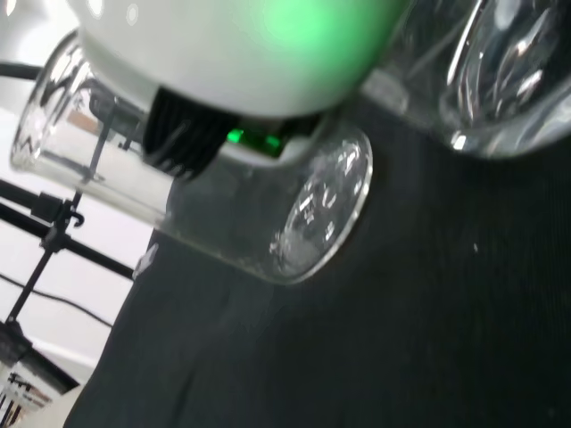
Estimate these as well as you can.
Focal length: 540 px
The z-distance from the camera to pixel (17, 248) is 161.8 centimeters.
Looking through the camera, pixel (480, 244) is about 11.6 centimeters away.
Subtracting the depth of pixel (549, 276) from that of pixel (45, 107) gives 5.1 centimeters.
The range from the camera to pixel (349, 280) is 15.6 centimeters.
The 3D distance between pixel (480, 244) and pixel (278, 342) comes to 8.2 centimeters.
